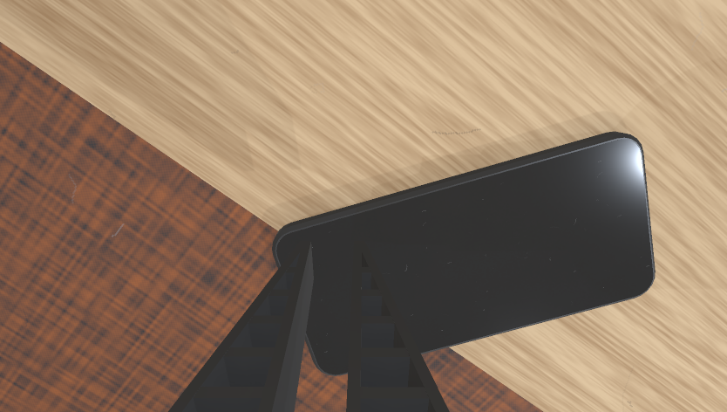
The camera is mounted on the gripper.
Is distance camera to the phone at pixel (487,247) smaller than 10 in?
yes
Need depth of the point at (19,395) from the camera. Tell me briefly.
Looks like 7.3 in.
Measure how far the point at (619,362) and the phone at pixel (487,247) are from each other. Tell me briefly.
3.5 in
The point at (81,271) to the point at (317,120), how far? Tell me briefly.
I get 4.5 in.
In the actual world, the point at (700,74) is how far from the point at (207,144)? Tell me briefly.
About 7.2 in apart.
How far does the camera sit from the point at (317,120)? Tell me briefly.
6.2 in.
